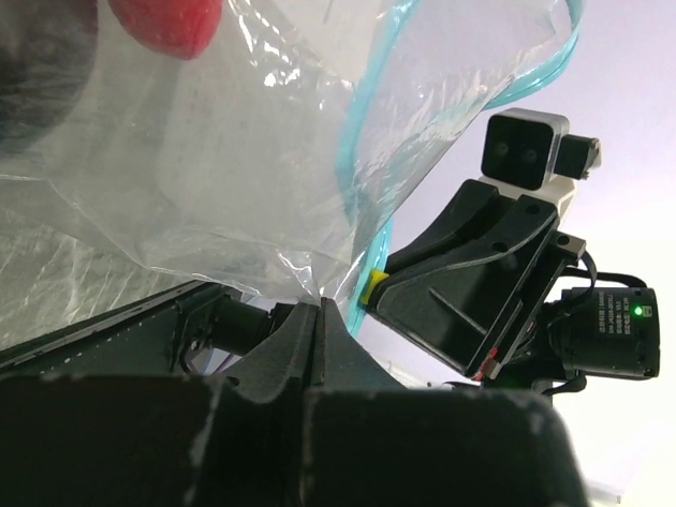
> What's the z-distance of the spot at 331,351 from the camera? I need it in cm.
9.3 cm
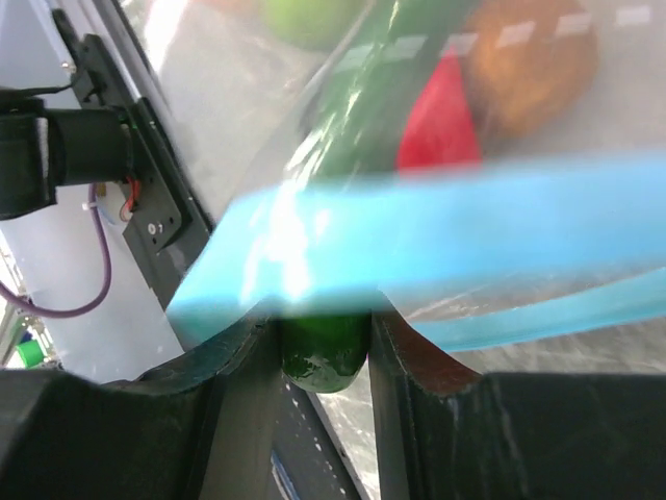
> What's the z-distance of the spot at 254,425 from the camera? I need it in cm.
9.4 cm
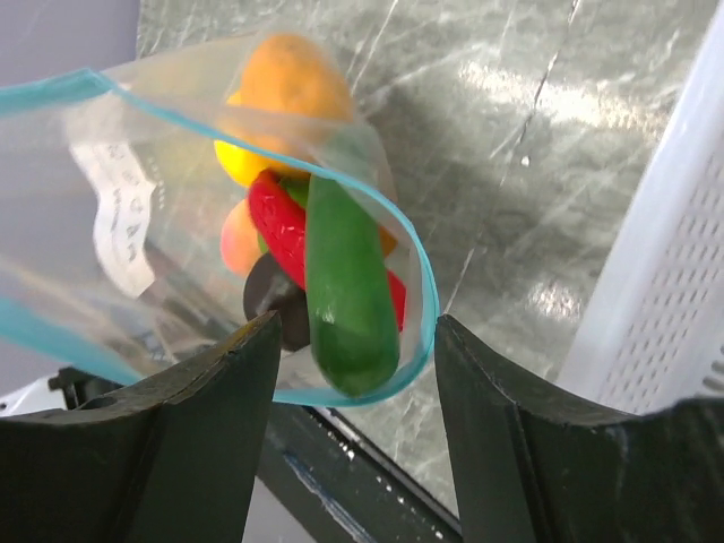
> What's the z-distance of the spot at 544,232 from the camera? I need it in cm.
26.8 cm
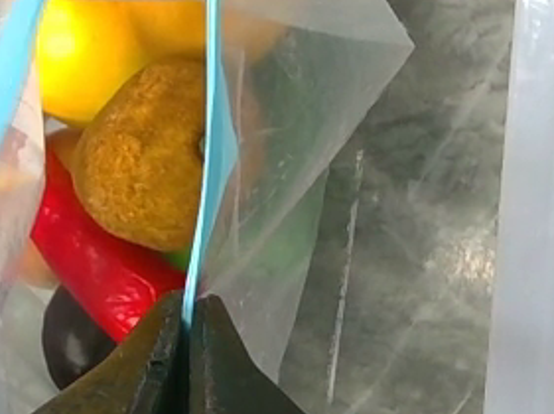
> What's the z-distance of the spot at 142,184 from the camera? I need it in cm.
22.5 cm
